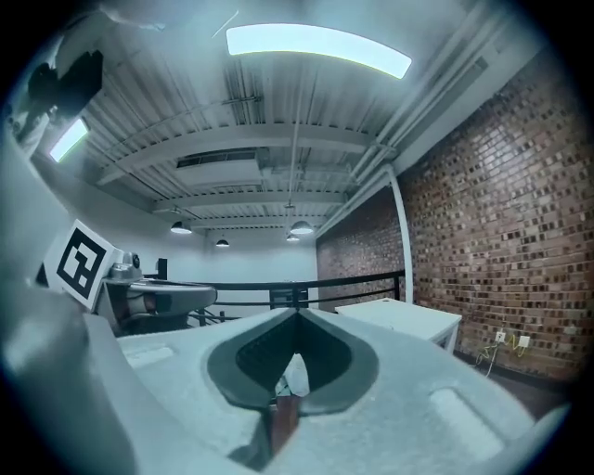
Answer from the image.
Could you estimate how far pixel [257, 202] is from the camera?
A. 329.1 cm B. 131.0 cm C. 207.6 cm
A.
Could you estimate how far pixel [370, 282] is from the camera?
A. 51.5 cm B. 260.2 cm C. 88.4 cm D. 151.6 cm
B.
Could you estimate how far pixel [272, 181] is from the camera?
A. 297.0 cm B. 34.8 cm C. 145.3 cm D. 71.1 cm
A.
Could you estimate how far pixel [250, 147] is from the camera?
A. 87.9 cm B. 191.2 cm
B.
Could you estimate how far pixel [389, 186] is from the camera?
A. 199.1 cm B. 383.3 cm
A.
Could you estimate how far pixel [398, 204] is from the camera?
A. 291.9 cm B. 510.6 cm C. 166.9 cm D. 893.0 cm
C.
